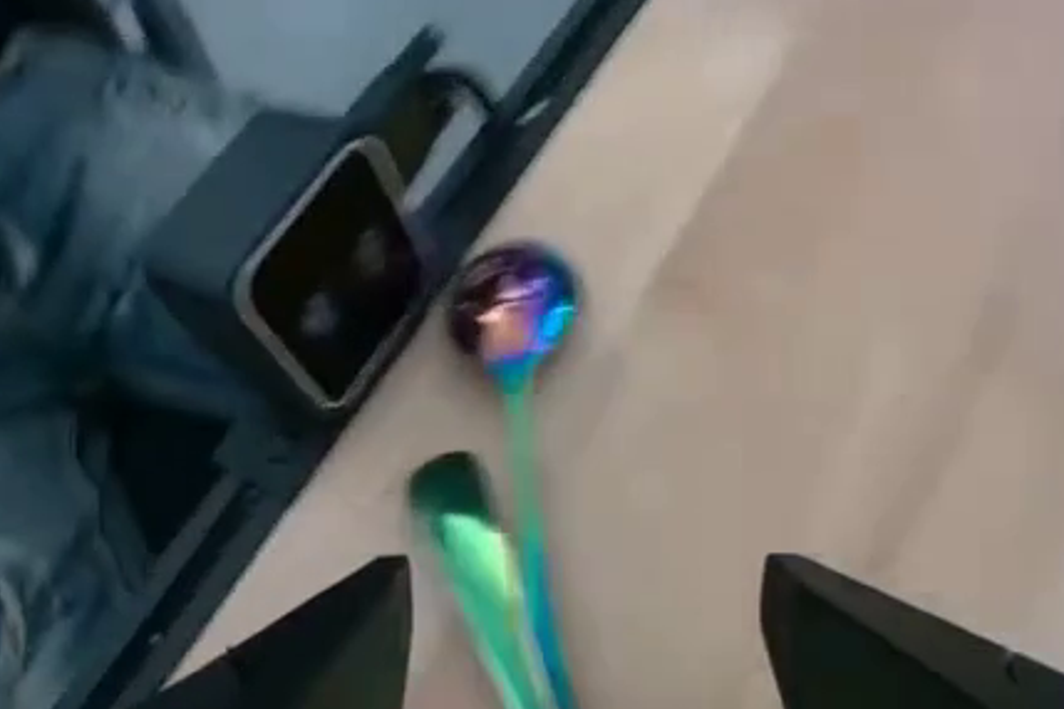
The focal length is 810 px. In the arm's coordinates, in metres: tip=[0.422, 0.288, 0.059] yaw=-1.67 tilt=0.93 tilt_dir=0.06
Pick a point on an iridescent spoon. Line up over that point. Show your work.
Iridescent spoon: at (512, 308)
Going straight down, the gripper lands at: (619, 678)
Offset right in the image ≈ -0.017 m
Offset up in the image ≈ 0.079 m
Image right, in the arm's axes = (cos(yaw), sin(yaw)) = (cos(-1.67), sin(-1.67)) = (-0.099, -0.995)
Image up, in the arm's axes = (-sin(yaw), cos(yaw)) = (0.995, -0.099)
Move = offset right × image right + offset up × image up = -0.017 × (-0.099, -0.995) + 0.079 × (0.995, -0.099) = (0.080, 0.009) m
Goal = tip + move = (0.422, 0.288) + (0.080, 0.009) = (0.502, 0.297) m
Length of the move = √(0.080² + 0.009²) = 0.081 m
Lined up before the move (within 0.02 m)? 0.081 ≥ 0.02, so no
